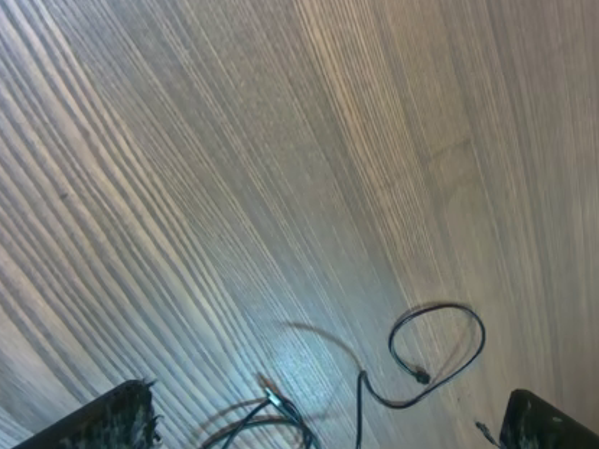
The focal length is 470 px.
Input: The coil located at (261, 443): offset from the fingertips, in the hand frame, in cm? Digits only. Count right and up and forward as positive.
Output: [-6.0, -24.5, 20.2]
